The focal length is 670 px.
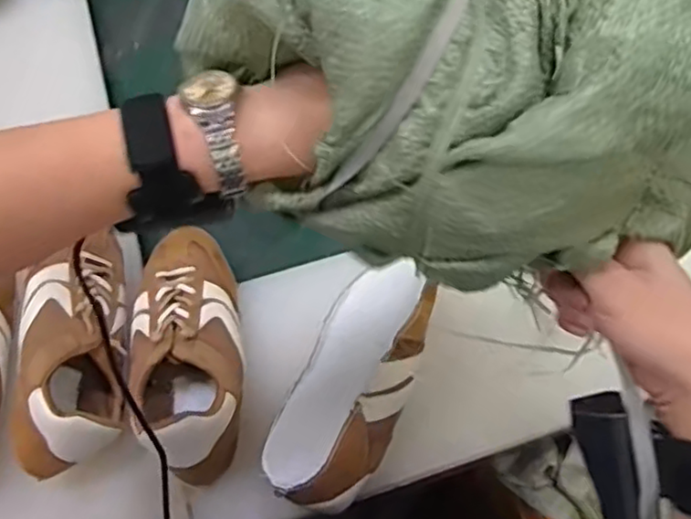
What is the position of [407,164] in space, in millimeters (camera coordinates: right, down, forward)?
(28, -44, 305)

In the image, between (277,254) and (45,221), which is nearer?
(45,221)

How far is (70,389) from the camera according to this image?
0.637m

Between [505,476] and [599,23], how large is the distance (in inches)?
21.67

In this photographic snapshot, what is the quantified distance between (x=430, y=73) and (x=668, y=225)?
0.142m

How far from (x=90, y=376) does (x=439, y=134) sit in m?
0.489

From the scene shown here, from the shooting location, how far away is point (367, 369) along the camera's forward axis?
60.4 centimetres

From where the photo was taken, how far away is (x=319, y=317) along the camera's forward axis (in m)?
0.664

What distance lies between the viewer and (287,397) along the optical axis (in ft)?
1.971

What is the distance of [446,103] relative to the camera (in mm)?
296

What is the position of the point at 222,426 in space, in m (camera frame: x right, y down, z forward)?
(-0.106, 0.142, 0.574)

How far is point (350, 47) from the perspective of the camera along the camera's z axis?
285 millimetres

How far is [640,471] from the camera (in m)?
0.356

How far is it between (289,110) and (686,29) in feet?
0.595

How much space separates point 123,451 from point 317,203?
14.68 inches

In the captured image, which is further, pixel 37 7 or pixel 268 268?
pixel 37 7

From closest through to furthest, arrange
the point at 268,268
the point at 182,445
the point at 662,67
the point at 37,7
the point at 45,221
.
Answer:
the point at 662,67
the point at 45,221
the point at 182,445
the point at 268,268
the point at 37,7

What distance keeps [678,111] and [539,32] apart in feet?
0.223

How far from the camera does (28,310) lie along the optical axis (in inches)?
23.63

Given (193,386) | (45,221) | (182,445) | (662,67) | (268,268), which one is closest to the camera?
(662,67)

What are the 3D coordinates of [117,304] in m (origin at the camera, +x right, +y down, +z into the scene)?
(-0.227, 0.045, 0.660)

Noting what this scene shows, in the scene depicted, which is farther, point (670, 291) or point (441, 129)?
point (670, 291)

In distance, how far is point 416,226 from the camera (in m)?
0.329
